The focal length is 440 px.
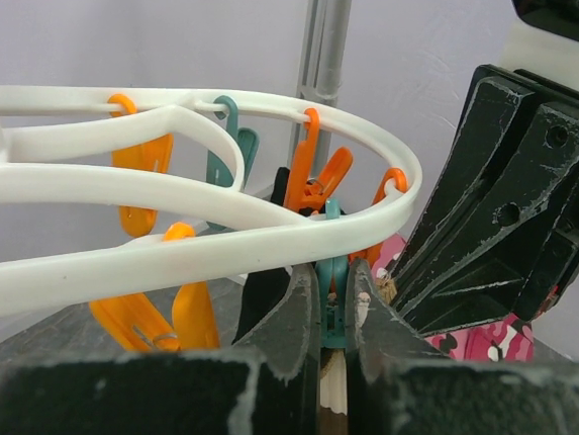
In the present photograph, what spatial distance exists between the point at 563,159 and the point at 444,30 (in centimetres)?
53.6

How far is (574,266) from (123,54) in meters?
0.529

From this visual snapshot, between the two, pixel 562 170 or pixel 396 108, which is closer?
pixel 562 170

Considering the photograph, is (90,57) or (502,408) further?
(90,57)

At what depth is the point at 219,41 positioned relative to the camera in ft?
2.065

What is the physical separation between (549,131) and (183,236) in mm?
128

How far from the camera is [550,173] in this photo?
14.5 centimetres

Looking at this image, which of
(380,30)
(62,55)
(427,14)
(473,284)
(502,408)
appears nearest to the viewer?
(502,408)

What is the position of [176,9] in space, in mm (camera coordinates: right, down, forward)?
(-138, -258, 559)

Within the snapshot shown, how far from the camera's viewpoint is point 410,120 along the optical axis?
27.50 inches

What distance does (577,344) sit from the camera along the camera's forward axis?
2.123ft

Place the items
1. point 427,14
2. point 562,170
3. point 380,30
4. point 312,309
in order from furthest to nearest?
point 380,30 > point 427,14 > point 562,170 > point 312,309

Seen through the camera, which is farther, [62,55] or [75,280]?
[62,55]

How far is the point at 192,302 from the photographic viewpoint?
12.3 cm

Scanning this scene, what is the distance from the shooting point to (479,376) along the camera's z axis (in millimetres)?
31

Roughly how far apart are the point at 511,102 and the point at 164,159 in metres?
0.134

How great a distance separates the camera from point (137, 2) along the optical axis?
52.1cm

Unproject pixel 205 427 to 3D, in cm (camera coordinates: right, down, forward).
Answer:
(-0.6, 1.4, 3.1)

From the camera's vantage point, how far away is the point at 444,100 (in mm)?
645

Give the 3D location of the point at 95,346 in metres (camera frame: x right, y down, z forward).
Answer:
(-0.244, 0.164, 0.589)

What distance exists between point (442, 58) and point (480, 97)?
0.514m

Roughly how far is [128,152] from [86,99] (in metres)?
0.035

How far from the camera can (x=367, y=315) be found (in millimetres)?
94
